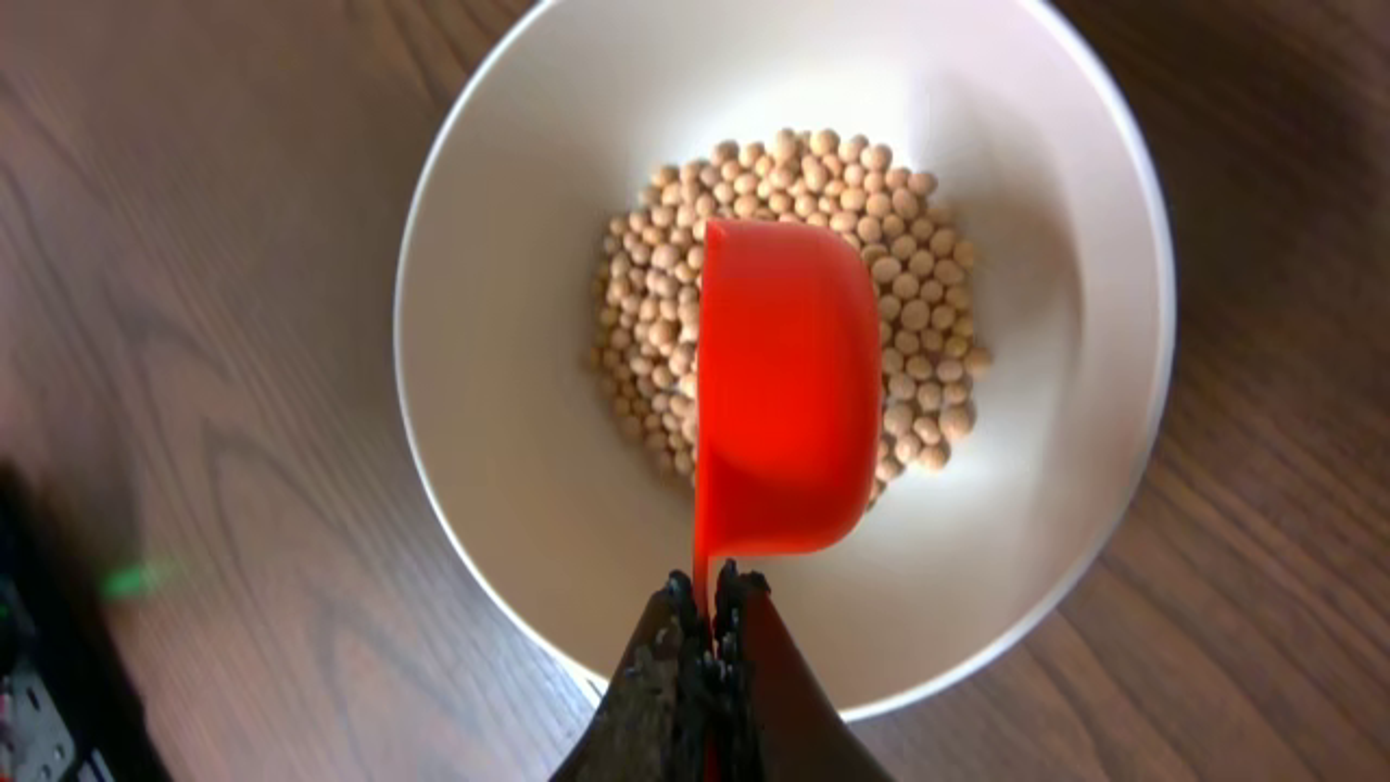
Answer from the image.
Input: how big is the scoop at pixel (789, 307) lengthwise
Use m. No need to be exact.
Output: 0.05 meters
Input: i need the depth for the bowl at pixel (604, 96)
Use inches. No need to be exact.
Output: 7 inches
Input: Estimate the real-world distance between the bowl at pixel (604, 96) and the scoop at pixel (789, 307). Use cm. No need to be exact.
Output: 11 centimeters
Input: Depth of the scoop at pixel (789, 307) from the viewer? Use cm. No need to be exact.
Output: 10 centimeters
